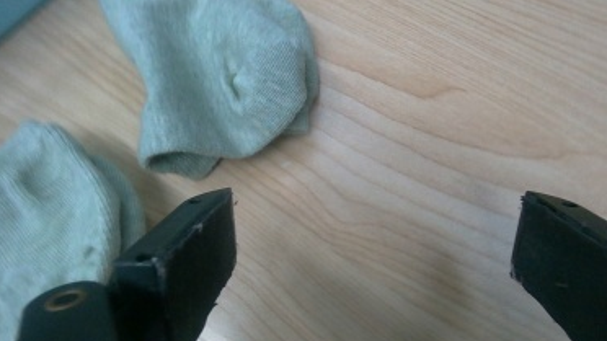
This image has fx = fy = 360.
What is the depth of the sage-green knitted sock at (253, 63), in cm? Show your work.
Actual span ≈ 6.5 cm
Edge pixels: (147, 89), (312, 49)
Apparent span = √((312 − 147)² + (89 − 49)²) = 170 px
Depth = focal length × actual span ÷ apparent span = 360 × 6.5 ÷ 170 = 13.8 cm
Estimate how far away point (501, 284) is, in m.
0.121
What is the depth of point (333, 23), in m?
0.163
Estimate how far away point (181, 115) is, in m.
0.124
